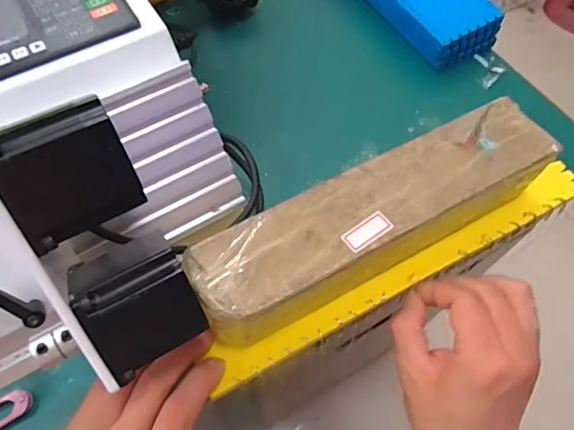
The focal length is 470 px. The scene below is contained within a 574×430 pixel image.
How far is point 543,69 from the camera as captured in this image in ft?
5.637

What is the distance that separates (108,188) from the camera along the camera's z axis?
0.205m

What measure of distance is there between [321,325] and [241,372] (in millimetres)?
64

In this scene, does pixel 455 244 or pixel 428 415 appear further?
pixel 455 244

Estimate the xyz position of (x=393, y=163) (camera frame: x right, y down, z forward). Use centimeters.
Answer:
(7.3, -3.6, 32.7)

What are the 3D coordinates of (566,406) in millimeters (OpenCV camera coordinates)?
(781, 538, 1337)

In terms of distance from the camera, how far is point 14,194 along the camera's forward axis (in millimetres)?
181

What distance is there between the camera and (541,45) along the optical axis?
170.7 centimetres

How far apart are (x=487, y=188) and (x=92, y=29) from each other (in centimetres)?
29.3

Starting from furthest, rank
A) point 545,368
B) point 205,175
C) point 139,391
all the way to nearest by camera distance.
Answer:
point 545,368, point 205,175, point 139,391

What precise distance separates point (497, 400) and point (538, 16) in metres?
1.785

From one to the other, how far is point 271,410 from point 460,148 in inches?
32.46

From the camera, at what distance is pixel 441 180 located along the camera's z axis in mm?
322

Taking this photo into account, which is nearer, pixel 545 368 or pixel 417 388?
pixel 417 388

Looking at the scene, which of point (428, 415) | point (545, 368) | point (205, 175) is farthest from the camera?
point (545, 368)

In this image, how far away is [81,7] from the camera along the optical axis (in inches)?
12.70

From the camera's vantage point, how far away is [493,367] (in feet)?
0.937

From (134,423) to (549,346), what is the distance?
1.462 metres

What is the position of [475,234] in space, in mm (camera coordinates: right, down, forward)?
(148, 15, 373)

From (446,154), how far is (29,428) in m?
0.350

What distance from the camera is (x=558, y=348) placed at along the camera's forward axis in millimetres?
1391

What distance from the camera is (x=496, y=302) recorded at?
1.035 feet

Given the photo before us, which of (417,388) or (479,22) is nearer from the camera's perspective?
(417,388)
